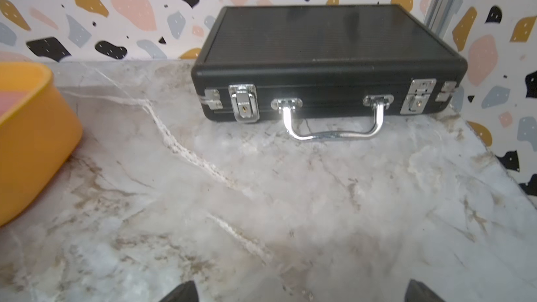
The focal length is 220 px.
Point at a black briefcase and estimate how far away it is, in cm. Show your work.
Pixel: (286, 62)
Opposite edges: (191, 74), (465, 70)
Size in pixels = √((465 - 191)² + (74 - 70)²) = 274 px
True size ≈ 29.1 cm
Depth = focal length · true size / size in pixels = 220 · 29.1 / 274 = 23.4 cm
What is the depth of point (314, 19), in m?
0.31
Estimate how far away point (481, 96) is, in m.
0.33
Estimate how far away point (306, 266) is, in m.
0.17
